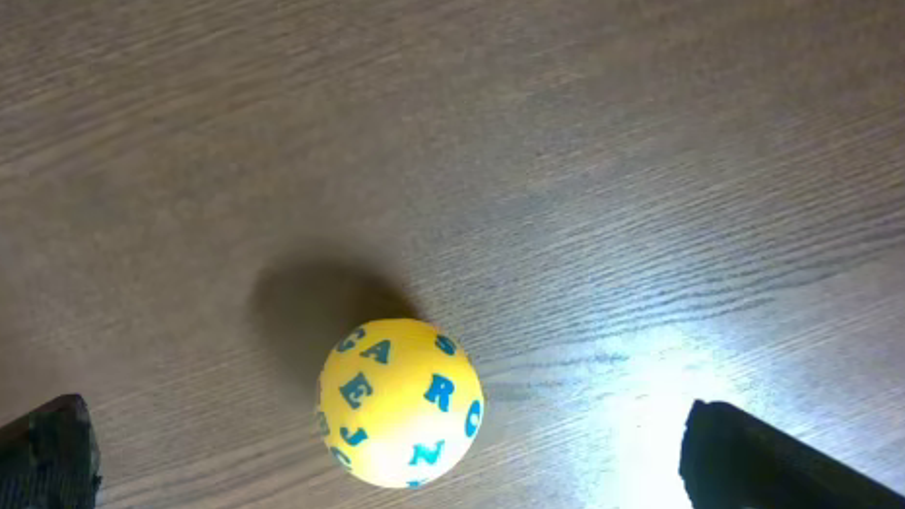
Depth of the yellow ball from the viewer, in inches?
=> 8.9
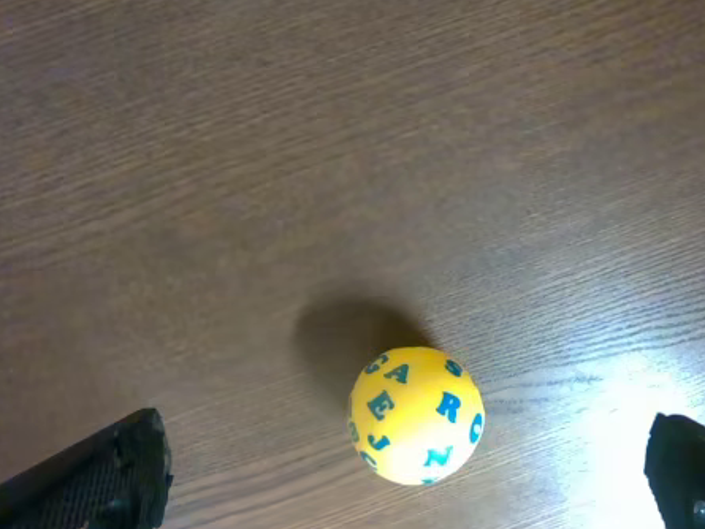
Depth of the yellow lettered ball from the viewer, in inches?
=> 8.9
